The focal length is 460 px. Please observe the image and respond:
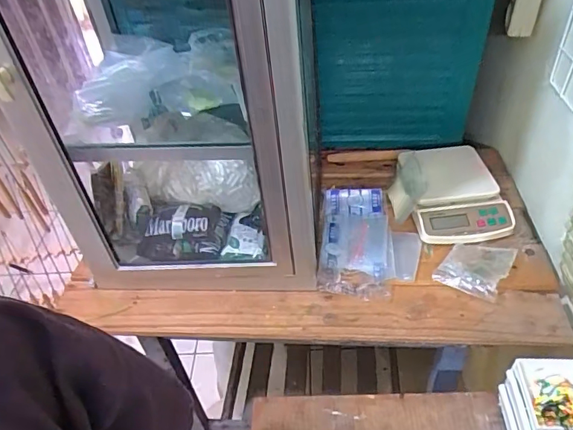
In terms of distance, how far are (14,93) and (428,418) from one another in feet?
2.190

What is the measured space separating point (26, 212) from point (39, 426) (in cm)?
143.2

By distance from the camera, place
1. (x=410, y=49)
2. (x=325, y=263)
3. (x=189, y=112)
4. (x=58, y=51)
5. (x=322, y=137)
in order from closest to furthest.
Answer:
(x=58, y=51) → (x=189, y=112) → (x=325, y=263) → (x=410, y=49) → (x=322, y=137)

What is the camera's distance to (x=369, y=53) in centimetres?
84.1

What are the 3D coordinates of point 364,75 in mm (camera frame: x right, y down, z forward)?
(152, -268, 877)

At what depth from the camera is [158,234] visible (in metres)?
0.716

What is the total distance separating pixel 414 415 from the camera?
2.119 feet

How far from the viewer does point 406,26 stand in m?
0.796

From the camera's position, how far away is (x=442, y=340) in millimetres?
649

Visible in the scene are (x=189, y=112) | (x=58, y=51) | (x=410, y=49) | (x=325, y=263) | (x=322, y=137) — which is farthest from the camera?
(x=322, y=137)

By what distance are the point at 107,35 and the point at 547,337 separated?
0.837 meters

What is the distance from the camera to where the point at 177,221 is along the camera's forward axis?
2.321ft

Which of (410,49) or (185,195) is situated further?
(410,49)

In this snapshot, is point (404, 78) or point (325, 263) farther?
point (404, 78)

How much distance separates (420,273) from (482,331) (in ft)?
0.404

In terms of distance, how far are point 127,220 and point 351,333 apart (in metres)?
0.393

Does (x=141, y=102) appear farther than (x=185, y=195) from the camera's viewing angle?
No

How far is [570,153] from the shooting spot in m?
0.705

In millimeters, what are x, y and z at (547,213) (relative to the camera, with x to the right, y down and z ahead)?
(464, -3, 800)

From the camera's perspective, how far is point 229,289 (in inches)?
28.65

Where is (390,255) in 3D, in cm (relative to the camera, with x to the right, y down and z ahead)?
(16.6, 6.4, 72.1)

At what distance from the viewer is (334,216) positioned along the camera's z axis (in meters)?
0.815

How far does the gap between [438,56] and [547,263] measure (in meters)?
0.413
